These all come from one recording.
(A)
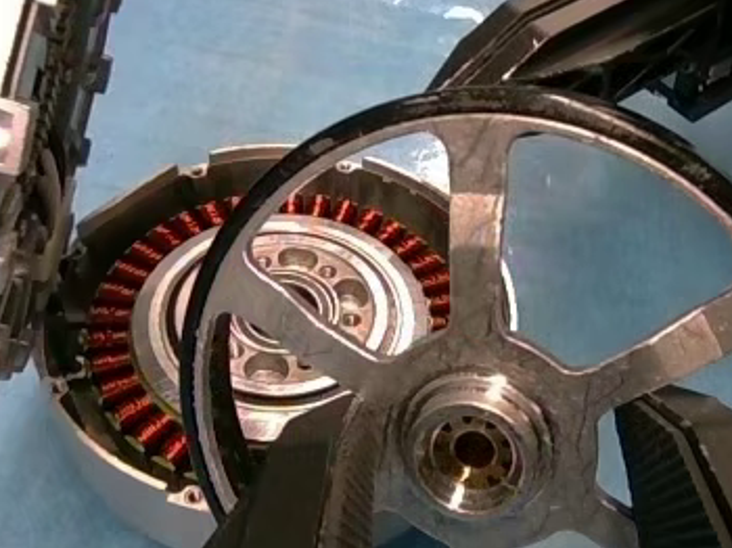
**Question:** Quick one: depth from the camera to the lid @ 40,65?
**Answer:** 11.2 centimetres

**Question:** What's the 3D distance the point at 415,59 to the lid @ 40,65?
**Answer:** 17.7 centimetres

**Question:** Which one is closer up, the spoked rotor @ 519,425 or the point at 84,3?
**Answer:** The spoked rotor @ 519,425

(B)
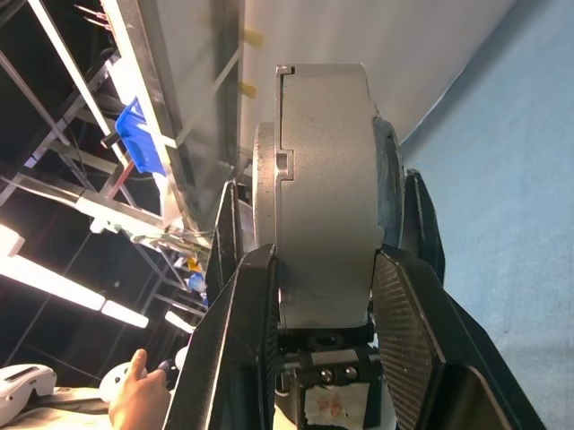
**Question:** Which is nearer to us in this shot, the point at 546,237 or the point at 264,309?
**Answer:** The point at 264,309

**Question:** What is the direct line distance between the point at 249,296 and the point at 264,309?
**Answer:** 0.5 centimetres

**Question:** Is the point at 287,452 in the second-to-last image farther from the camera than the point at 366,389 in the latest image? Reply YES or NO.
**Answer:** NO

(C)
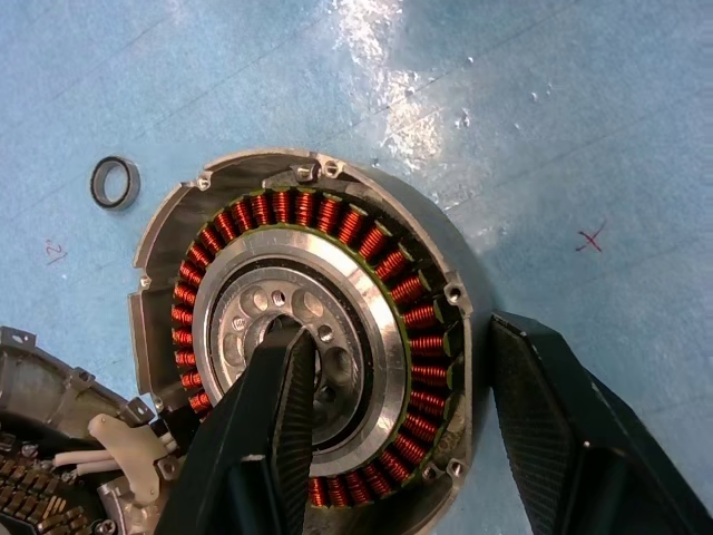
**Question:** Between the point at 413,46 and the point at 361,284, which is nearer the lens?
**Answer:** The point at 361,284

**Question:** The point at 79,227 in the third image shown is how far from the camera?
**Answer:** 16.5 centimetres

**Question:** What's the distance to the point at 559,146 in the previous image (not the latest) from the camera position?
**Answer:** 27.4 centimetres

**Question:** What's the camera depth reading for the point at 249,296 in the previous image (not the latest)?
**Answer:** 7.2 centimetres

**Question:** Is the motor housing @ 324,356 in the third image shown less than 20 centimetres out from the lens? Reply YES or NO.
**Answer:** YES

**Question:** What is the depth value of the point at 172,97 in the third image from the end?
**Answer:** 25.0 centimetres

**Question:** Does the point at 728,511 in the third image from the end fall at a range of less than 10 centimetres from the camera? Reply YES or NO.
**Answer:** YES

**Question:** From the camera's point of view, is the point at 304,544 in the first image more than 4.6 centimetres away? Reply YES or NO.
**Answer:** YES

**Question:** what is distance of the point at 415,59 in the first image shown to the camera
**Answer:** 27.4 centimetres

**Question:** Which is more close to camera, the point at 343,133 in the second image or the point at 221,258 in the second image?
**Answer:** The point at 343,133 in the second image

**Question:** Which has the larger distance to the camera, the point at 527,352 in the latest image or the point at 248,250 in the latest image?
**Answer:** The point at 248,250 in the latest image

